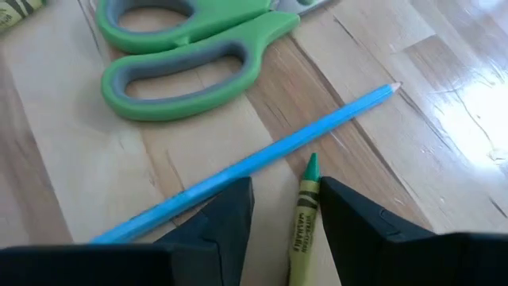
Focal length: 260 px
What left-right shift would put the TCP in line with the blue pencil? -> 9 millimetres to the left.
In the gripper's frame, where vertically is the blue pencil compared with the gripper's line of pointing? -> 19 millimetres up.
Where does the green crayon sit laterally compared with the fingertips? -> 5 millimetres to the right.
